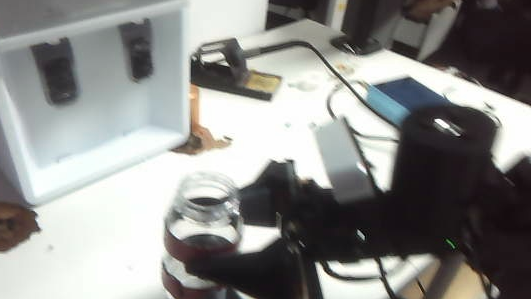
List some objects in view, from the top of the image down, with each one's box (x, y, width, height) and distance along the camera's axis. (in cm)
black clip: [119, 19, 35, 63], 54.6 cm
black clip: [31, 38, 47, 67], 49.8 cm
dark blue notebook: [367, 77, 85, 50], 74.3 cm

